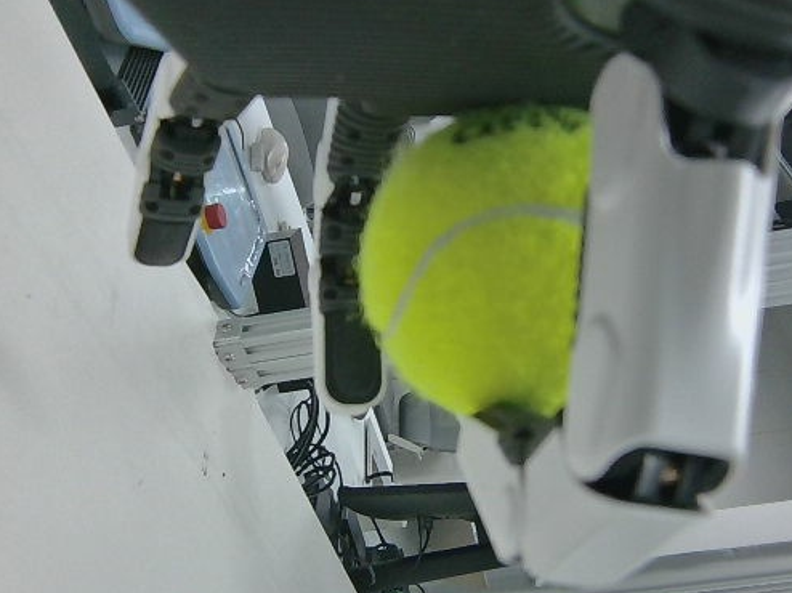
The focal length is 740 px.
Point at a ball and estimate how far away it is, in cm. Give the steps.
Location: (491, 262)
Endpoints: (455, 412), (483, 109)
Size in the image = √((483 - 455)² + (412 - 109)²) = 304 px
True size ≈ 4.7 cm
Distance = focal length · true size / size in the image = 740 · 4.7 / 304 = 11.4 cm
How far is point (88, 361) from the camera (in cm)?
45.8
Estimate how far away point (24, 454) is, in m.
0.38
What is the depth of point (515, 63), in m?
0.10
